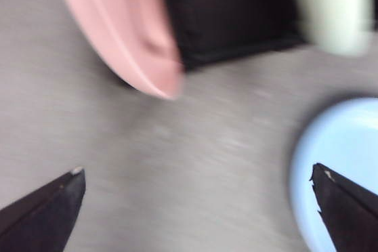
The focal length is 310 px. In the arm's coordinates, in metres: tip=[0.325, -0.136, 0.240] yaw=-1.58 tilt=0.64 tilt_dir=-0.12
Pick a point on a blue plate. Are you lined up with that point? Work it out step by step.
Blue plate: at (357, 162)
Where the gripper would land if lowered straight down: (185, 184)
Error right in the image ≈ 0.187 m
Error up in the image ≈ 0.023 m
Image right, in the arm's axes = (cos(yaw), sin(yaw)) = (cos(-1.58), sin(-1.58)) = (-0.009, -1.000)
Image up, in the arm's axes = (-sin(yaw), cos(yaw)) = (1.000, -0.009)
Move = error right · image right + error up · image up = 0.187 · (-0.009, -1.000) + 0.023 · (1.000, -0.009) = (0.021, -0.187) m
Target = tip + move = (0.325, -0.136) + (0.021, -0.187) = (0.346, -0.323) m
Length of the move = √(0.021² + (-0.187)²) = 0.188 m
Lined up (within 0.02 m)? 0.188 ≥ 0.02, so no
